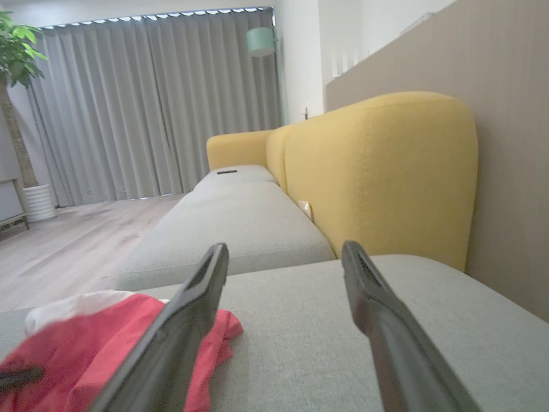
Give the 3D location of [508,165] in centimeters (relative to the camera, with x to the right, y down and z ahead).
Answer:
(49.6, -8.8, 58.1)

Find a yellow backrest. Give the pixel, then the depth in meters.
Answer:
[383,172], 0.608 meters

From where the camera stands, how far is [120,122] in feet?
11.90

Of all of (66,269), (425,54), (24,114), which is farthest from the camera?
(24,114)

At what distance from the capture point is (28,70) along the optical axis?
2.82 meters

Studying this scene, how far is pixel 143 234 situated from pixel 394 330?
233.4cm

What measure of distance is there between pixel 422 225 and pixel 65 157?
169.10 inches

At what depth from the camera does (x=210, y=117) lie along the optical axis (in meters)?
3.75

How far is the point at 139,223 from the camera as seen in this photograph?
249.1cm

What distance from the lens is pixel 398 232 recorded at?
0.64 meters

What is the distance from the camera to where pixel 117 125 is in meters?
3.63

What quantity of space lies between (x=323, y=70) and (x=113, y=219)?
228.5 cm

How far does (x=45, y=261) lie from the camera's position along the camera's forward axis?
176.3cm

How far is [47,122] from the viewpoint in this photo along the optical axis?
352.9 cm

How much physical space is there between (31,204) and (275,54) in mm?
3232

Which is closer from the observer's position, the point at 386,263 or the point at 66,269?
the point at 386,263

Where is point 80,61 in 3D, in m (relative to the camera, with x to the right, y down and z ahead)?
(-2.287, -1.706, 3.434)

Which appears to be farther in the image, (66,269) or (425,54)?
(66,269)
